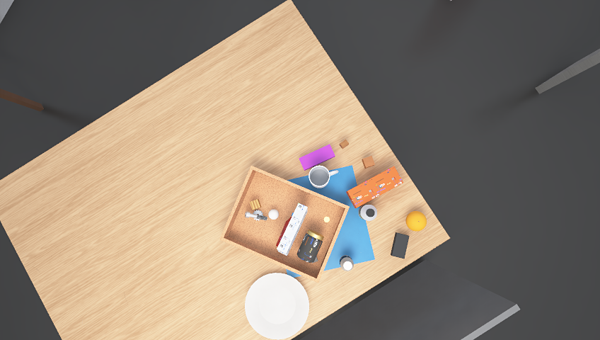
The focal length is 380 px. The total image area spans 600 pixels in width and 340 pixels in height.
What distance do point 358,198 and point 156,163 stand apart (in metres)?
0.820

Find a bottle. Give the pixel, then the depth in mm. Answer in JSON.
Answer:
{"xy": [367, 212], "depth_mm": 1349}

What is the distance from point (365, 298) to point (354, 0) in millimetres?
1868

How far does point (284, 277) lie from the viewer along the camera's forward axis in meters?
1.462

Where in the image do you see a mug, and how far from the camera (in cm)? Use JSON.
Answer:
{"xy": [320, 176], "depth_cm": 150.4}

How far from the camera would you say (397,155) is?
236.3cm

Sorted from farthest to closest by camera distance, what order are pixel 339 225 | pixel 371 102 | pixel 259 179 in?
1. pixel 371 102
2. pixel 259 179
3. pixel 339 225

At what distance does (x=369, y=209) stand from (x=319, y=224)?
0.230 metres

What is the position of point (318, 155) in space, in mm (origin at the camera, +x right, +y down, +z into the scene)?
(70, -56, 1490)

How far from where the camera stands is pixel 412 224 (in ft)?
4.633

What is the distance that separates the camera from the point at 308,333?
89.99 inches

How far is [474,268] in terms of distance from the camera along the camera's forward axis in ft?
7.458

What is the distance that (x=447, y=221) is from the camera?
230.8 centimetres

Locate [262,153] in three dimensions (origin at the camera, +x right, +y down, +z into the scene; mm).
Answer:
(-148, -66, 1532)

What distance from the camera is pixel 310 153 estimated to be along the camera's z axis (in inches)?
58.76

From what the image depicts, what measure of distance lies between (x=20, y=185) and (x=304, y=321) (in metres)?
1.274

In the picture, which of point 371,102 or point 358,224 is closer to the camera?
point 358,224

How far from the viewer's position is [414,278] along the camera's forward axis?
208.6cm

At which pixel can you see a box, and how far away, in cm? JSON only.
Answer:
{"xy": [374, 187], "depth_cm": 141.9}

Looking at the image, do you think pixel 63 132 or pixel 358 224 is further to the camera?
pixel 63 132
